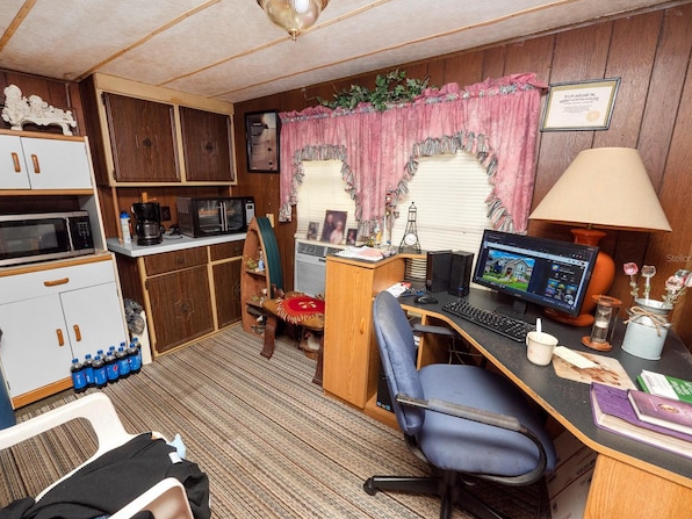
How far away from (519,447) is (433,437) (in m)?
0.29

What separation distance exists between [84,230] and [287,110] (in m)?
1.87

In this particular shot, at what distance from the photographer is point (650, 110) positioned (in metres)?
1.50

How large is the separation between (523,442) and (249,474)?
132cm

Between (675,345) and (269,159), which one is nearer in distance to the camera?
(675,345)

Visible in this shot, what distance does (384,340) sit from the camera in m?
1.11

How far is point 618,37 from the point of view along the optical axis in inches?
59.9

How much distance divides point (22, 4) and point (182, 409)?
2.30 m

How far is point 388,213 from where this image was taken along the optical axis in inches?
91.2

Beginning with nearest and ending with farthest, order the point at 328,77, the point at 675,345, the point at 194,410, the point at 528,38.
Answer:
the point at 675,345
the point at 528,38
the point at 194,410
the point at 328,77

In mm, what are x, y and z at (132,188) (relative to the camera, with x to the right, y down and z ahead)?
(-1944, -646, 2762)

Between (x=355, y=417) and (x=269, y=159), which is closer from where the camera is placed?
(x=355, y=417)

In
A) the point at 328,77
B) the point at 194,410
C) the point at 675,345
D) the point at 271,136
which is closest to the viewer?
the point at 675,345

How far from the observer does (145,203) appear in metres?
2.54

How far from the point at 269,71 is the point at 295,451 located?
2546 millimetres

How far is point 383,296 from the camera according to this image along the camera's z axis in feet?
4.38

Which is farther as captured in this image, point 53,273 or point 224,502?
point 53,273

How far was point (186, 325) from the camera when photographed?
2791 millimetres

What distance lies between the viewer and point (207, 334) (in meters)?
2.97

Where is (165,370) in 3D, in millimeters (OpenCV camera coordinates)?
(-1457, 896, 2457)

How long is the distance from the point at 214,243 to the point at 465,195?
2192 mm

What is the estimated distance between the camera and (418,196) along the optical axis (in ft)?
7.33

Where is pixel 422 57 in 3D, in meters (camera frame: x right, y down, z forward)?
(0.49, -1.33, 2.03)
